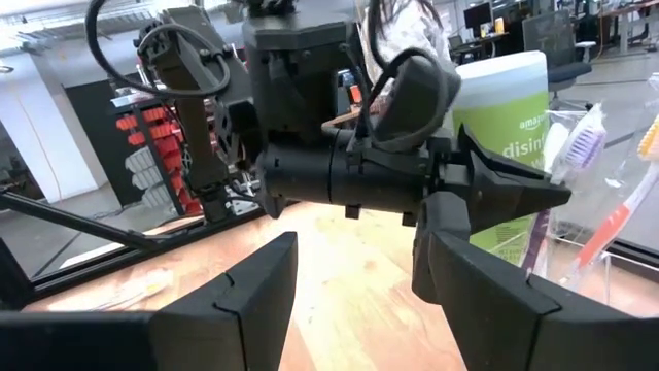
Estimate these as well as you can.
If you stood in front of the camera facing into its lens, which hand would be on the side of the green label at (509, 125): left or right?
left
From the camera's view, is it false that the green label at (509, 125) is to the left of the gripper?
yes
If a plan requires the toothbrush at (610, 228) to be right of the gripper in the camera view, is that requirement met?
yes
